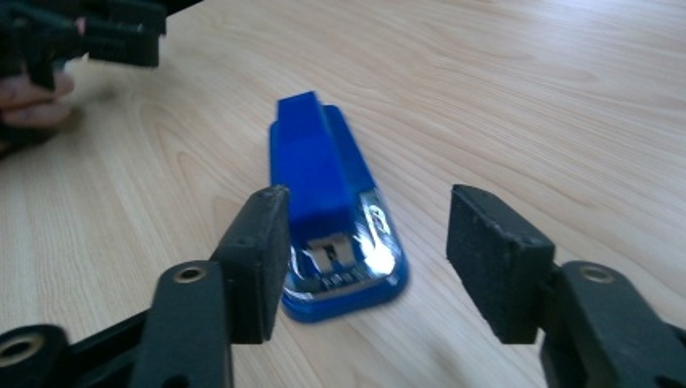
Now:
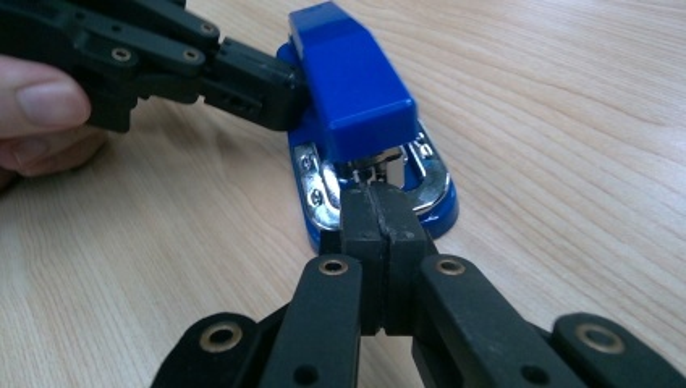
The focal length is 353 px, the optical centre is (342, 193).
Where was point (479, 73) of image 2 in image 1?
[442, 151]
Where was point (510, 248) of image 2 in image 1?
[451, 316]
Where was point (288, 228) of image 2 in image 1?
hidden
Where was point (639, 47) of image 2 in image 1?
[581, 134]
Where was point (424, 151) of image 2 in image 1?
[381, 226]
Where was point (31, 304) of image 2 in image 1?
hidden
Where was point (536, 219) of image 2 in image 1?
hidden
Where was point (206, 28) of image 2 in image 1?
moved
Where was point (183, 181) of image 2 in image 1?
[178, 240]
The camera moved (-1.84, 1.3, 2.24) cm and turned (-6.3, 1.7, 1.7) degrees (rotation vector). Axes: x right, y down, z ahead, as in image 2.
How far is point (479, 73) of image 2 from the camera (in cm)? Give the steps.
Match in image 1: (442, 151)
Lens distortion: small
With the camera's turn undone = (442, 151) rotated by (6.3, -1.7, -1.7) degrees = (431, 109)
Parallax in x = 431 − 479 = -48 px
Pixels from centre = 431 − 342 = 89 px
Depth = (focal length × move right − pixels from centre × move ahead) ÷ parallax = (353 × (-1.84) − 89 × 2.24) ÷ (-48) = (-649.52 − 199.36) ÷ (-48) = -848.88 ÷ (-48) = 17.7 cm
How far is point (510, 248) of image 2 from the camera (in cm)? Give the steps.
Match in image 1: (451, 316)
Lens distortion: small
With the camera's turn undone = (451, 316) rotated by (6.3, -1.7, -1.7) degrees = (439, 270)
Parallax in x = 439 − 510 = -71 px
Pixels from centre = 439 − 342 = 97 px
Depth = (focal length × move right − pixels from centre × move ahead) ÷ parallax = (353 × (-1.84) − 97 × 2.24) ÷ (-71) = (-649.52 − 217.28) ÷ (-71) = -866.8 ÷ (-71) = 12.2 cm
